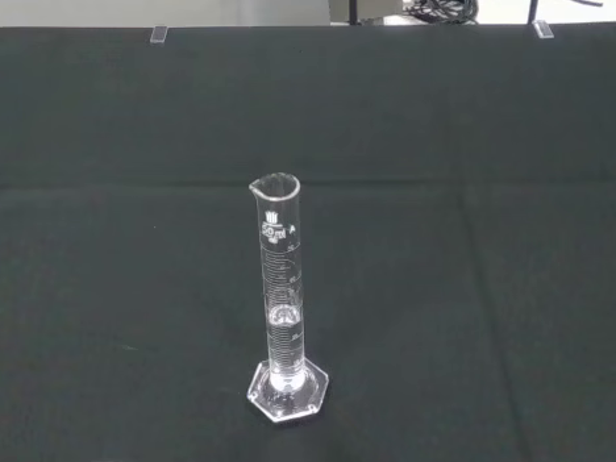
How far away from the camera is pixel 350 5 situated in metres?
2.123

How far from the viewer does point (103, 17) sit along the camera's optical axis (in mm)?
1498

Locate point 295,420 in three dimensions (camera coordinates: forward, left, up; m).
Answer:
(0.591, 0.009, -0.139)

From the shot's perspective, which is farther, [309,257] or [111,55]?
[111,55]

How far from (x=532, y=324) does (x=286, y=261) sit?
0.823ft

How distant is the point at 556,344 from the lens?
0.642 m

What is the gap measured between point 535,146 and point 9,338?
54.2 cm

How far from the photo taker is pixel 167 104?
0.910m

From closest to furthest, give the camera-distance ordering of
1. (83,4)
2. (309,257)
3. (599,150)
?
(309,257)
(599,150)
(83,4)

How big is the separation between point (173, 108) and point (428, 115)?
28.5cm

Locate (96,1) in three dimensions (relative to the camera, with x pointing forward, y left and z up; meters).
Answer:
(1.479, 0.383, 0.417)

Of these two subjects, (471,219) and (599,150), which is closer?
(471,219)

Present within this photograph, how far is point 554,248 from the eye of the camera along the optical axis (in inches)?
28.56

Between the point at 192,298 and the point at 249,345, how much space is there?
2.86 inches

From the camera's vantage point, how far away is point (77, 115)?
0.893 metres

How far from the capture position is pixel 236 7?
1.521 metres

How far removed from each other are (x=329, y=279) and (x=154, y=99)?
0.349 meters

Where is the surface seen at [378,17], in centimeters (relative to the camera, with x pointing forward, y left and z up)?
(229.1, -20.2, 61.2)

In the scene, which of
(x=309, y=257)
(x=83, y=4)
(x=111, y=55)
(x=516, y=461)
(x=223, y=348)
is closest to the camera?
(x=516, y=461)

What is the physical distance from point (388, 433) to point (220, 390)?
131mm

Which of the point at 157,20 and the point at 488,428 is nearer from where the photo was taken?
the point at 488,428

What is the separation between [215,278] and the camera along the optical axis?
2.304 feet

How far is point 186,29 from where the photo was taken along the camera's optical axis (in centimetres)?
104.4
